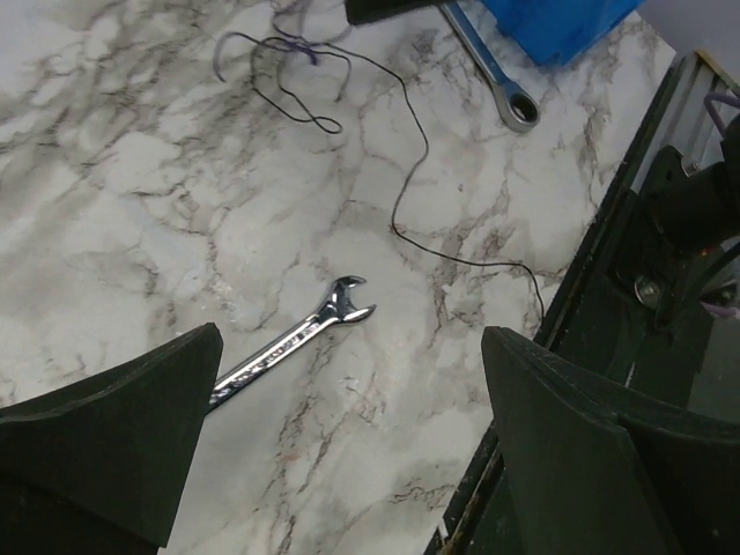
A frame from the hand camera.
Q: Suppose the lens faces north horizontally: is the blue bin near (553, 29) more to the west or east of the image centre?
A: east
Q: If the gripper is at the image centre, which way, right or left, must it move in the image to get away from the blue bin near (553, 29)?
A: left
